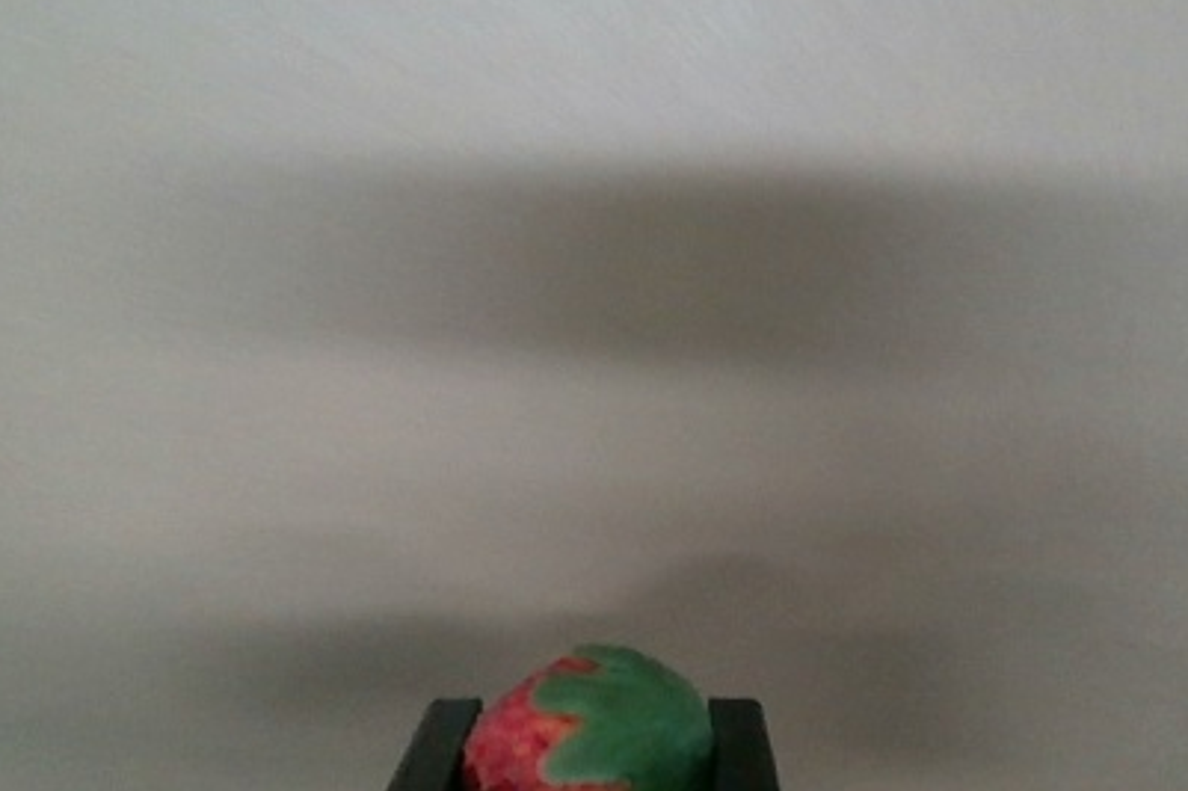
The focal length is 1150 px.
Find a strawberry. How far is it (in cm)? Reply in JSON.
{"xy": [591, 762], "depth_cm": 13.4}
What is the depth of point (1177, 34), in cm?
17.4
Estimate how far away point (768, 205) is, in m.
0.181
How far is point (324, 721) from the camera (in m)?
0.204
